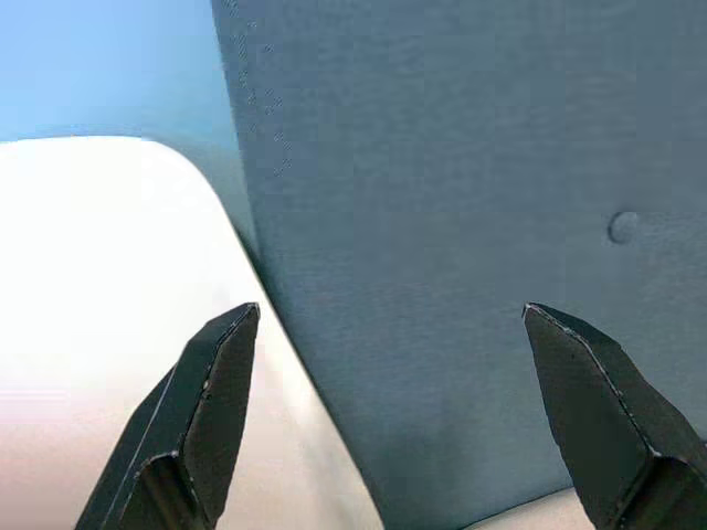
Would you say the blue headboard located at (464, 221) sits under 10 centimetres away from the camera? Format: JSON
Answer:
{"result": false}
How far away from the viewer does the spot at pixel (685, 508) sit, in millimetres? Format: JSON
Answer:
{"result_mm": 68}
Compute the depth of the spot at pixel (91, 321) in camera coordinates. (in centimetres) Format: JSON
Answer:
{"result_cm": 21.5}
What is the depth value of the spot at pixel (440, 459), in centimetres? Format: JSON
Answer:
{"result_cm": 27.7}
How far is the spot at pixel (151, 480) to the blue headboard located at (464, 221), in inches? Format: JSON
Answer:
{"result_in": 6.9}
